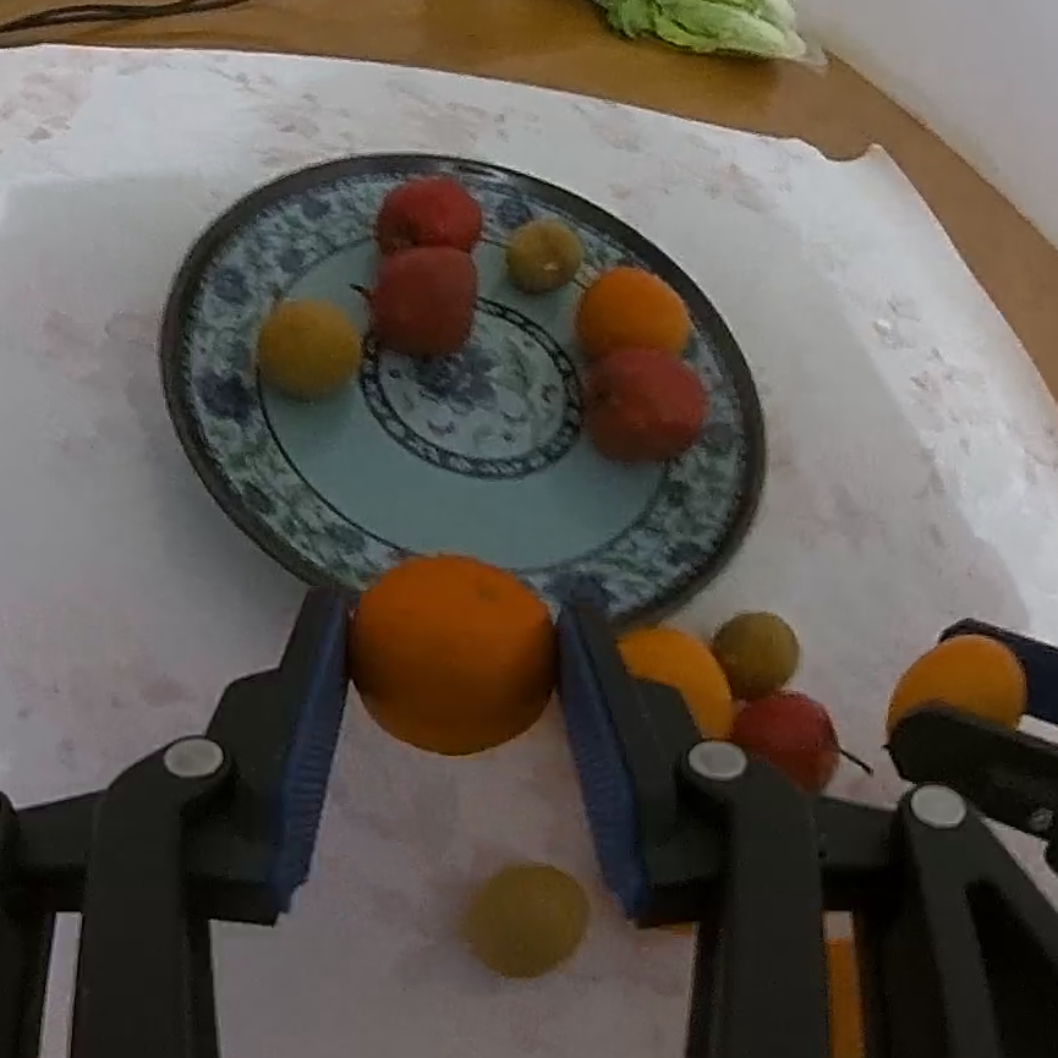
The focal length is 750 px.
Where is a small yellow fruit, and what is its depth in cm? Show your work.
Position in the image: (541, 258)
Edge pixels: (506, 256), (582, 256)
Size in pixels = 582 - 506 = 76 px
Physical size ≈ 2.5 cm
Distance = focal length × physical size / size in pixels = 750 × 2.5 / 76 = 24.7 cm
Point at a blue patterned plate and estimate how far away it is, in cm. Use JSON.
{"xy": [466, 451], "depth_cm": 20.2}
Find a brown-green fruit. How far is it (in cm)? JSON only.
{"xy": [527, 915], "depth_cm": 12.0}
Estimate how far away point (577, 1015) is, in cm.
12.3
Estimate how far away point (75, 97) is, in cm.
27.1
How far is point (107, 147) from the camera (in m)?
0.253
